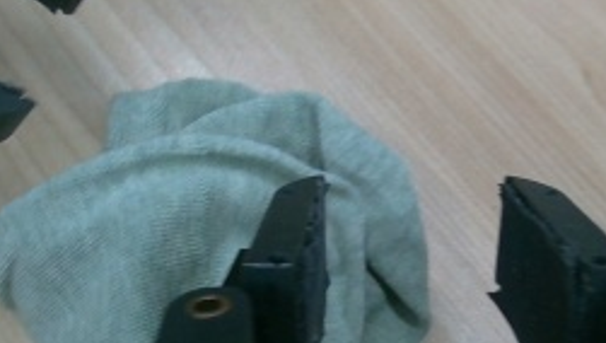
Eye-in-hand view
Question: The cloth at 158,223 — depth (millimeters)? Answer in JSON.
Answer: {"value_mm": 110}

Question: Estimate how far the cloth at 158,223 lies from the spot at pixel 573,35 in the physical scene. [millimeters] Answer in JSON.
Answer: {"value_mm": 152}

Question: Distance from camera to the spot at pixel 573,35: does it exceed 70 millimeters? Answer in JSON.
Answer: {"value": true}

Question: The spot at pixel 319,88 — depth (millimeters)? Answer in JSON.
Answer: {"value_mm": 167}

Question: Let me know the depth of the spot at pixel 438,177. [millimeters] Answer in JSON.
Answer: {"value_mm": 153}

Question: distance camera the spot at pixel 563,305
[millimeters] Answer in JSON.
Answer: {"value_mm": 69}

